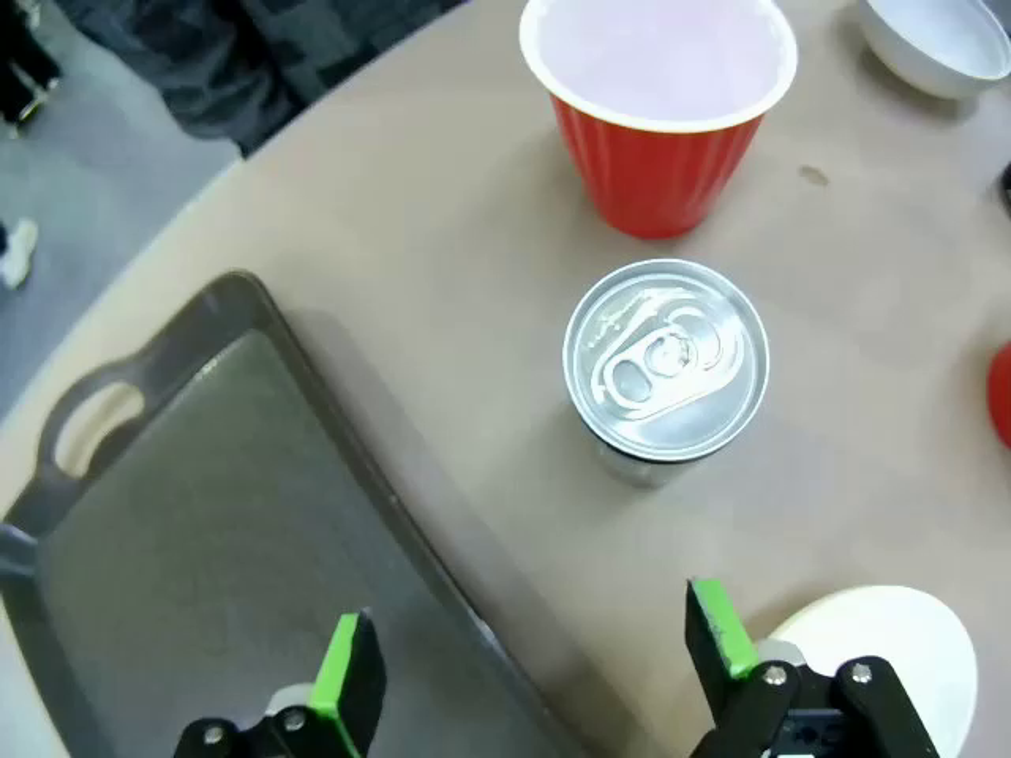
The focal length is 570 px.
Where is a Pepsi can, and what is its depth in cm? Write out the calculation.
Pixel: (667, 368)
Edge pixels: (615, 270), (716, 450)
Span in the image = sqrt((716 - 615)**2 + (450 - 270)**2) = 206 px
Actual span ~ 5.0 cm
Depth = focal length * actual span / span in the image = 570 * 5.0 / 206 = 13.8 cm
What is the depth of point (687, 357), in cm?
12.9
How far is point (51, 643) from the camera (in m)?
0.258
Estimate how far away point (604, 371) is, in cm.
13.3
